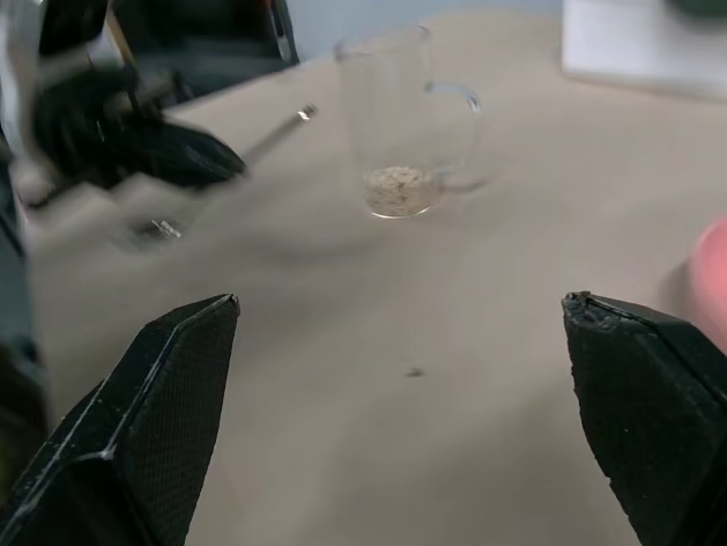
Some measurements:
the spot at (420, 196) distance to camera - 344 millimeters
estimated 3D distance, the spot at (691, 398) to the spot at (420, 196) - 293 millimeters
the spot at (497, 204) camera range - 341 millimeters
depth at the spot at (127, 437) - 57 millimeters
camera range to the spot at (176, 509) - 67 millimeters
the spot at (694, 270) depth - 210 millimeters
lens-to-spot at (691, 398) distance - 61 millimeters
